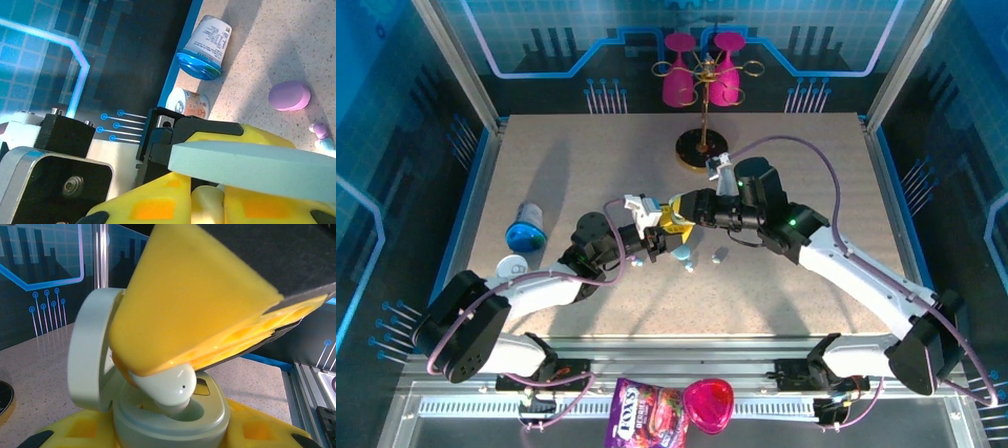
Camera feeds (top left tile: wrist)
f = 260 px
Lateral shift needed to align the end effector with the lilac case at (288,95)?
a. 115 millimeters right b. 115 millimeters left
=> a. 115 millimeters right
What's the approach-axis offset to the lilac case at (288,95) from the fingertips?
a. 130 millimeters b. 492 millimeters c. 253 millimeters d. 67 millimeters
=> c. 253 millimeters
